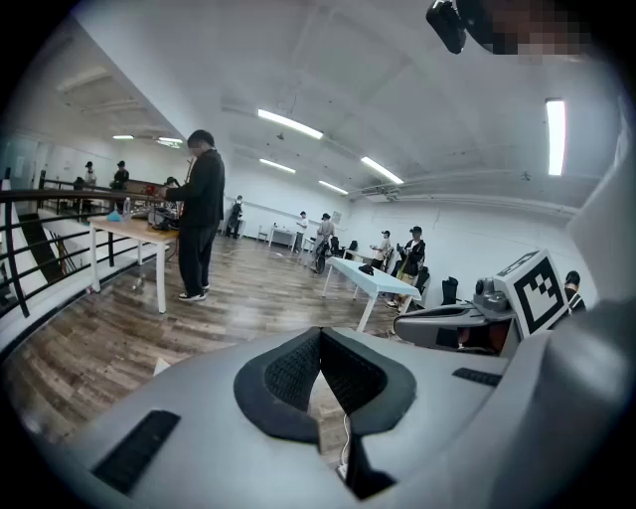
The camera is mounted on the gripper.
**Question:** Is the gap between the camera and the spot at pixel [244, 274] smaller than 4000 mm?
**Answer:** Yes.

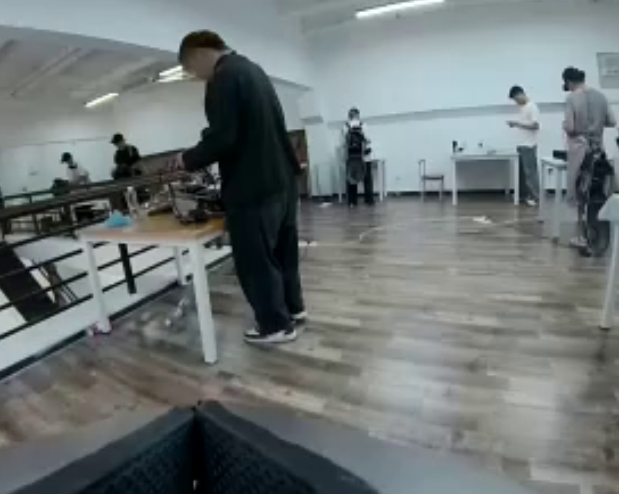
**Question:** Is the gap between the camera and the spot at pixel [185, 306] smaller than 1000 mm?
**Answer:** No.

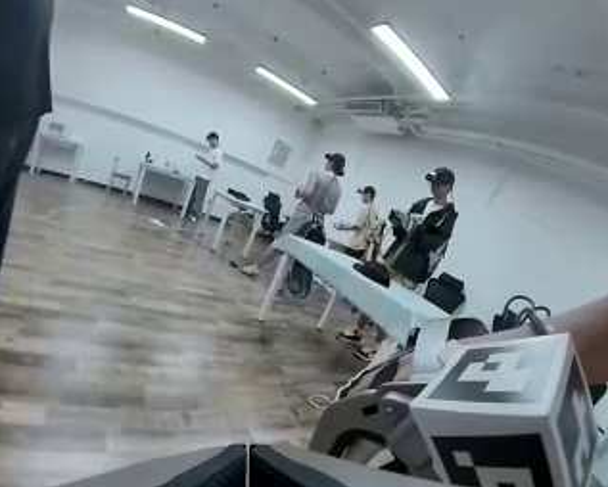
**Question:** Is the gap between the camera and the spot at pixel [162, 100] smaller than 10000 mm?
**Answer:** Yes.

